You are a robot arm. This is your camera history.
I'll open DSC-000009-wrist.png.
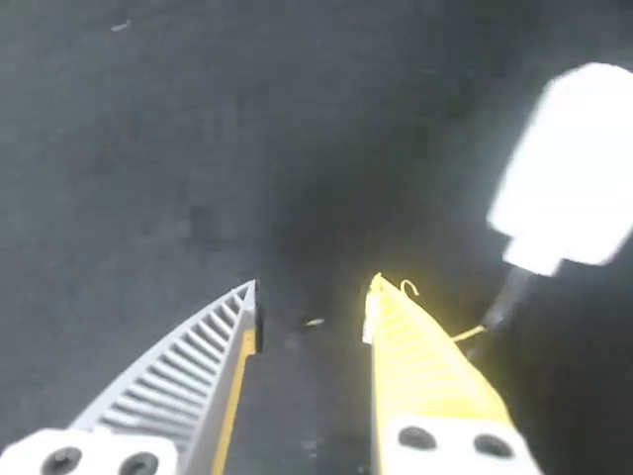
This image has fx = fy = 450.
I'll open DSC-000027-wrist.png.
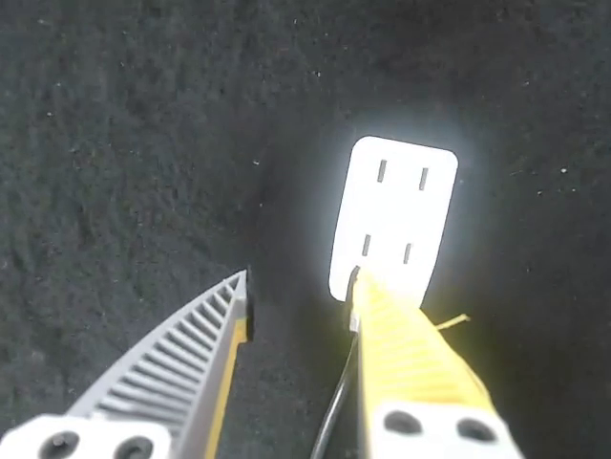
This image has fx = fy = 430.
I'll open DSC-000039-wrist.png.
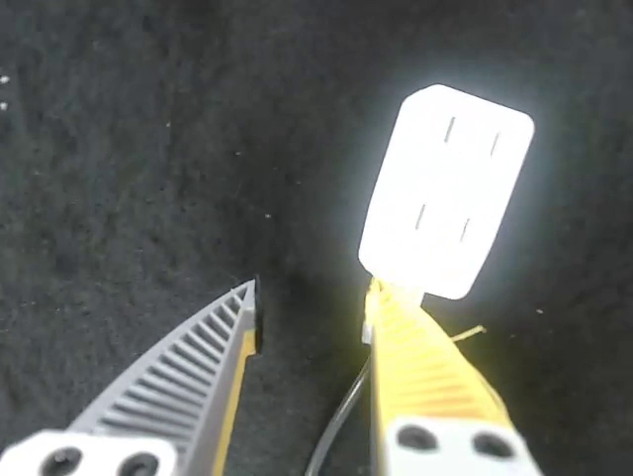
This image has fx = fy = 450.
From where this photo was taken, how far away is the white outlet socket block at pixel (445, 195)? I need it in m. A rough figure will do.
0.12 m

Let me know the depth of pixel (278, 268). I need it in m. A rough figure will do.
0.13 m

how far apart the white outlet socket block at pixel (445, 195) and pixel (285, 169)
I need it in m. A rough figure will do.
0.05 m

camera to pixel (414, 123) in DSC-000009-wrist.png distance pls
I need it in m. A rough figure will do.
0.14 m

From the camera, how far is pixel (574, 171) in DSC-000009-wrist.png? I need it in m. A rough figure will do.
0.12 m

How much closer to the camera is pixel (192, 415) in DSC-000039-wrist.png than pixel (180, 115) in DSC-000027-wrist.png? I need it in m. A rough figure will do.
0.06 m

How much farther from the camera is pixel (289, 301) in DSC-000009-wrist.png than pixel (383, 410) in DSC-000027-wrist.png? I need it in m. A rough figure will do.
0.07 m

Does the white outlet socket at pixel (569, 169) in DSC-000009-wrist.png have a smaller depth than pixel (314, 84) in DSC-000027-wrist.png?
yep

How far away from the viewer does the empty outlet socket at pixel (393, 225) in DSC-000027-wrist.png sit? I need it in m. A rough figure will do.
0.14 m

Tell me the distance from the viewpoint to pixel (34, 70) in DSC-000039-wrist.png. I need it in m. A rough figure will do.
0.13 m

